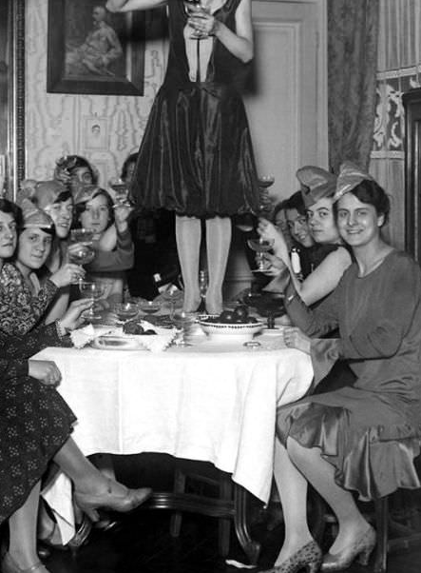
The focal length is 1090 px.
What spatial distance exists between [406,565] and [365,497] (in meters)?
0.35

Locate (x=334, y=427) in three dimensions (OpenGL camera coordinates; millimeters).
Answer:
(416, -471, -3679)

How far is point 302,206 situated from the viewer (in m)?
4.77

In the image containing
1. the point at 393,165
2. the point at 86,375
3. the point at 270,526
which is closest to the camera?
the point at 86,375

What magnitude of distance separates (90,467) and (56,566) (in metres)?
0.41

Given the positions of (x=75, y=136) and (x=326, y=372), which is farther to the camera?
(x=75, y=136)

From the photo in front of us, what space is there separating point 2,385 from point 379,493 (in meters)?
1.30

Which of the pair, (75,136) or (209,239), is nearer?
(209,239)

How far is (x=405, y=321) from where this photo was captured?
3779 mm

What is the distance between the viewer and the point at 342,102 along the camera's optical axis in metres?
6.35

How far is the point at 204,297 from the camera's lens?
4.53m

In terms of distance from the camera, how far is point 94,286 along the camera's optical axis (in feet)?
13.1

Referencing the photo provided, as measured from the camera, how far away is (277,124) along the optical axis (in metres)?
6.78

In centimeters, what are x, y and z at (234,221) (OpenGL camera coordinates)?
(13, 36, -596)

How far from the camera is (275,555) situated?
4.00m

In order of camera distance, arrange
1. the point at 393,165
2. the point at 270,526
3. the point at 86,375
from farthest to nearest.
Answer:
the point at 393,165 > the point at 270,526 > the point at 86,375

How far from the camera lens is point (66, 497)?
12.4 feet

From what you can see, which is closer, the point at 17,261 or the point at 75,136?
the point at 17,261

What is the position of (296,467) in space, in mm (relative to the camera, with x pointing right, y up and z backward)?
(291, -617, -3757)

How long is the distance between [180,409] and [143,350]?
0.78ft

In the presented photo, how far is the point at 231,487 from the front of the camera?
13.2 feet

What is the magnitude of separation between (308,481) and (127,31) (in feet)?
11.3

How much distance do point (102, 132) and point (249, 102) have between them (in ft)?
3.22
